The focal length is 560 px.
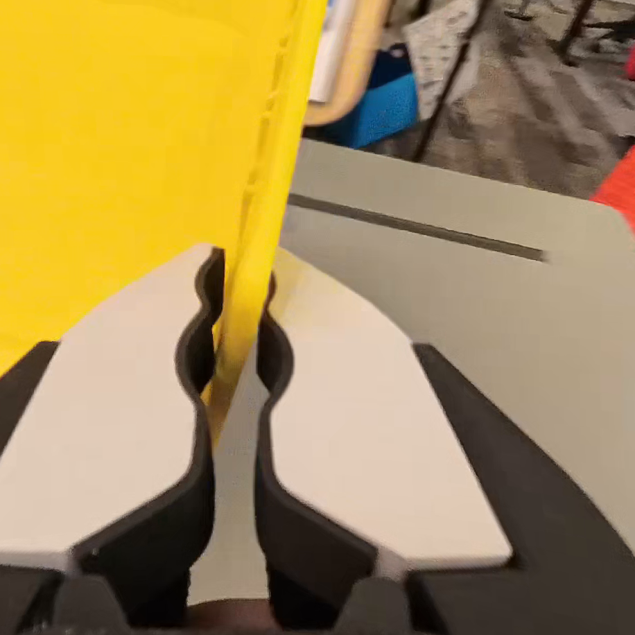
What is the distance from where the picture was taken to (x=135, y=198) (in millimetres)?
209

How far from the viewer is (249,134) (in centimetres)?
22.7

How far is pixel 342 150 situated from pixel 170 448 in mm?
722

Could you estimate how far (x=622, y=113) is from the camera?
3423 millimetres

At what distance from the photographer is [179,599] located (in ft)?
0.952

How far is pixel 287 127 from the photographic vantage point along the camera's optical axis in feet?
0.379

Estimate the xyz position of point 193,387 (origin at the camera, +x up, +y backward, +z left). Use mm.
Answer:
(-12, -92, 22)

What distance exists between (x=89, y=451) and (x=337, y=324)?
1.87 inches

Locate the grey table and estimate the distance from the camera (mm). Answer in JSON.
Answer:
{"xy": [472, 347], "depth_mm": 513}

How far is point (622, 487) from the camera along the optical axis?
0.438 meters

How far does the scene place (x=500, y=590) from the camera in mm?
65

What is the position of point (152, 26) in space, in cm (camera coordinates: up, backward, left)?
(13.4, -24.2, 7.7)

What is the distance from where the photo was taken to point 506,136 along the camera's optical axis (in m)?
2.797
